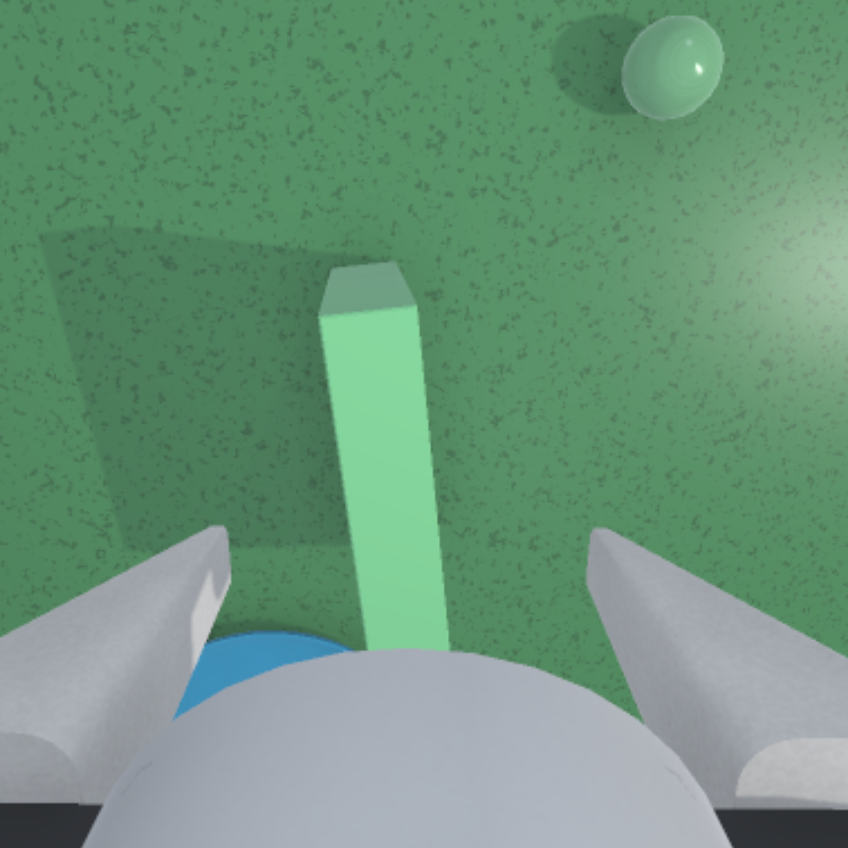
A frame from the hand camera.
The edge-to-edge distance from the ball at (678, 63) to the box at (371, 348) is 13.3 cm.
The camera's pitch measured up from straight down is 22 deg.
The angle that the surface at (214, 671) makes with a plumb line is 90 deg.
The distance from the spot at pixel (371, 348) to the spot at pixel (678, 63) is 18.9 cm.
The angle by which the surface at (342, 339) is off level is 0 deg.
